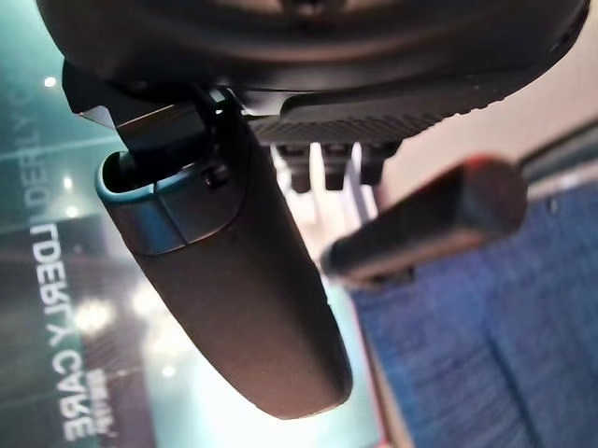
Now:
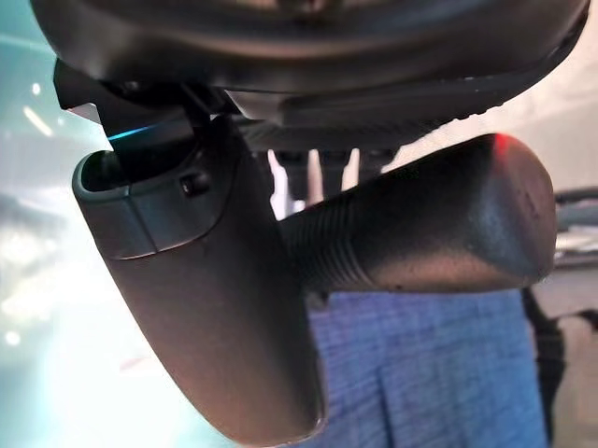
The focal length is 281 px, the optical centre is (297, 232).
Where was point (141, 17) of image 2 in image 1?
on the gripper
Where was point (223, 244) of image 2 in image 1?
moved
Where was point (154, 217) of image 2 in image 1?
moved
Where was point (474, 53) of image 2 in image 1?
on the gripper
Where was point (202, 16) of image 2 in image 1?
on the gripper
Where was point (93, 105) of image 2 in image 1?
on the gripper
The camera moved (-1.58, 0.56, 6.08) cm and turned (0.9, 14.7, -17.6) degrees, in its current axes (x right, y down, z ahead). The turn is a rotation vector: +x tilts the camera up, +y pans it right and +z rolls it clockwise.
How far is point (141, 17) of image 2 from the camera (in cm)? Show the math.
Match in image 1: it moves with the camera, so can't triangulate
Depth by eye ~ 4.1 cm
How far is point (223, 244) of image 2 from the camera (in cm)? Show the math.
Match in image 1: it moved, so can't triangulate
Depth by eye ~ 6.1 cm
